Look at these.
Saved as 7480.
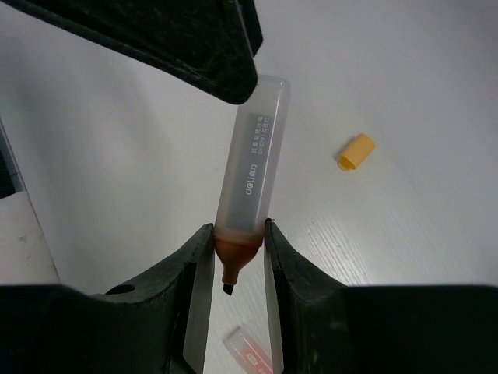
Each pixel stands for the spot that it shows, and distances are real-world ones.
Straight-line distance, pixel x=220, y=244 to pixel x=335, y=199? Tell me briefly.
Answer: I get 0.229 metres.
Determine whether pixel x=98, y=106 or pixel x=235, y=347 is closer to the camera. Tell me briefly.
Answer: Pixel x=235, y=347, I think.
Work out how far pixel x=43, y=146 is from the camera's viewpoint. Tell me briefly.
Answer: 0.332 metres.
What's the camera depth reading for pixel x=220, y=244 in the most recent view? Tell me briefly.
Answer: About 0.141 metres.
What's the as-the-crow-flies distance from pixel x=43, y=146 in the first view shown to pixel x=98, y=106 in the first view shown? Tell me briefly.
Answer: Approximately 0.073 metres.
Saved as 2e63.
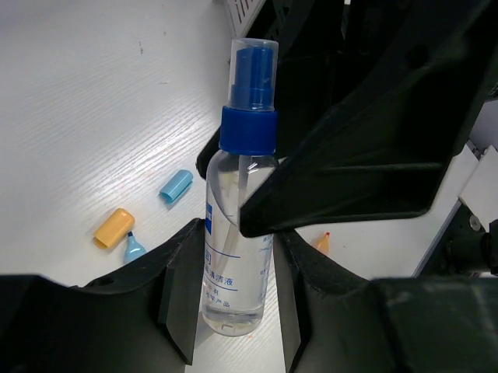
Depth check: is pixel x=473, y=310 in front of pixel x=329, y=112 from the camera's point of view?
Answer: Yes
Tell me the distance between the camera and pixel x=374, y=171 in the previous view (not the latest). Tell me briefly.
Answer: That's 0.354 metres.
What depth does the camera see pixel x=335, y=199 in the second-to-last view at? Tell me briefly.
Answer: 0.343 metres from the camera.
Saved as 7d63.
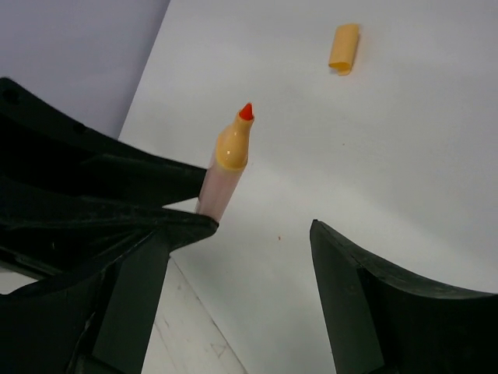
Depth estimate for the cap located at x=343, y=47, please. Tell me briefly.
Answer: I'd say 0.293 metres.
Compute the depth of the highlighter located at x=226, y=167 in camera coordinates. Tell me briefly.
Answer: Approximately 0.136 metres.
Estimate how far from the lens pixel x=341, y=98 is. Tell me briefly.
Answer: I'd estimate 0.306 metres.
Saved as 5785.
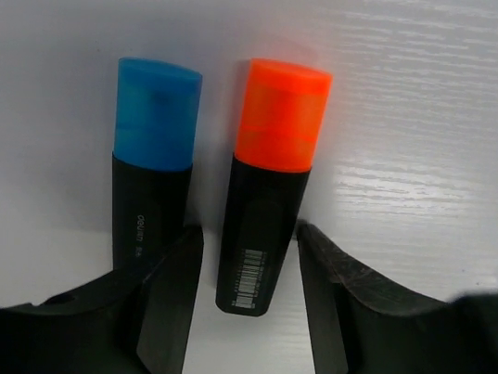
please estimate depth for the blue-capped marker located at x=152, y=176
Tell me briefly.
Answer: It's 0.125 metres away.
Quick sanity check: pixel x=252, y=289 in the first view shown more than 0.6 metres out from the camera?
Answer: No
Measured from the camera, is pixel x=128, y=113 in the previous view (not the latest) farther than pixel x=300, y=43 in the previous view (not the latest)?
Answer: Yes
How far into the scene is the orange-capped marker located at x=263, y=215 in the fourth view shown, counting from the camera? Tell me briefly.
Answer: It's about 0.129 metres away.
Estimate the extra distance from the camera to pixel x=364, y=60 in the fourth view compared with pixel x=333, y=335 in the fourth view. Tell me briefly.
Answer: Approximately 0.036 metres.
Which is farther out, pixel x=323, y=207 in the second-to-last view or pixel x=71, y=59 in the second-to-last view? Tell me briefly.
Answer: That's pixel x=71, y=59 in the second-to-last view.
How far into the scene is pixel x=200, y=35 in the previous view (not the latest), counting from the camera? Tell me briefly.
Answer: It's about 0.519 metres away.
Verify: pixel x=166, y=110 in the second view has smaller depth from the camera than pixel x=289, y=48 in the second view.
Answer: No
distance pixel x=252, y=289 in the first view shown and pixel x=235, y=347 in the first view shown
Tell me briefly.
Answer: 0.056 metres or so.
